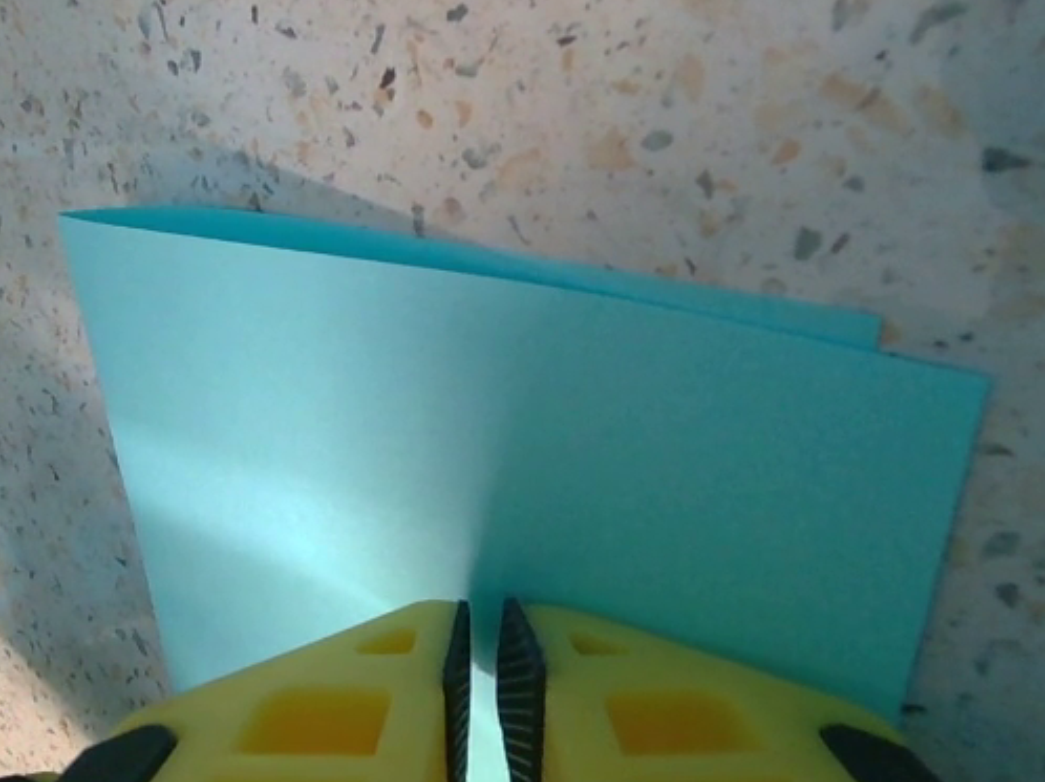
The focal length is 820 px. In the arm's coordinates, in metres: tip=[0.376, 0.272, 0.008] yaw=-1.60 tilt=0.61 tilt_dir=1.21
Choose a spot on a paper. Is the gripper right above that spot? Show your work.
Paper: at (355, 441)
Going straight down, the gripper lands at: (493, 640)
Error right in the image ≈ -0.019 m
Error up in the image ≈ 0.020 m
Image right, in the arm's axes = (cos(yaw), sin(yaw)) = (cos(-1.60), sin(-1.60)) = (-0.029, -1.000)
Image up, in the arm's axes = (-sin(yaw), cos(yaw)) = (1.000, -0.029)
Move = error right × image right + error up × image up = -0.019 × (-0.029, -1.000) + 0.020 × (1.000, -0.029) = (0.021, 0.018) m
Target = tip + move = (0.376, 0.272) + (0.021, 0.018) = (0.397, 0.290) m
Distance to move = √(0.021² + 0.018²) = 0.028 m
Lined up (within 0.02 m)? 0.028 ≥ 0.02, so no
